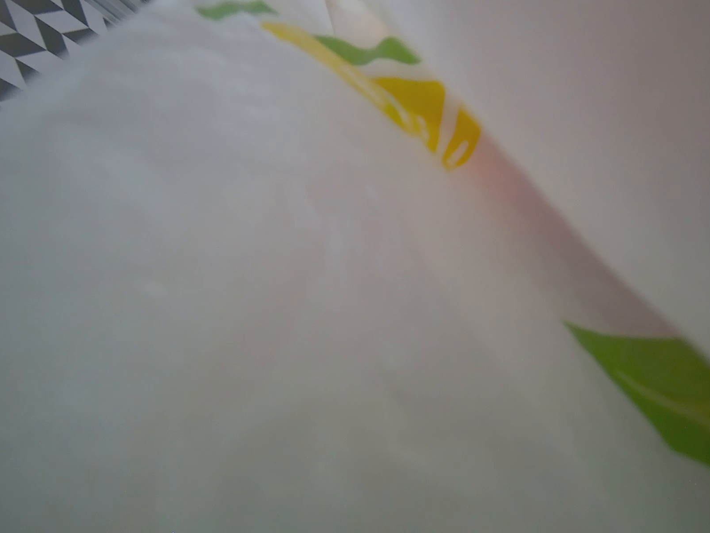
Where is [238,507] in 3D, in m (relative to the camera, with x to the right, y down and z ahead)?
(-0.025, 0.048, 0.065)

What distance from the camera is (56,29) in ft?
1.237

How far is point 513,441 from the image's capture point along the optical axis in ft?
0.385

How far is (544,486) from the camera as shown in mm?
70

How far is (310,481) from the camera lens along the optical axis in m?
0.127

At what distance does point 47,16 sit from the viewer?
37.7 cm

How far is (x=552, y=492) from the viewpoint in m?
0.067

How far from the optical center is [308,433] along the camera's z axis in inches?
5.39

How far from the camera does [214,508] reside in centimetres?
13.8

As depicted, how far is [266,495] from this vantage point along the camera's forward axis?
74mm

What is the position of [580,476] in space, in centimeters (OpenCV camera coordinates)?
(8.4, 7.3, 10.4)
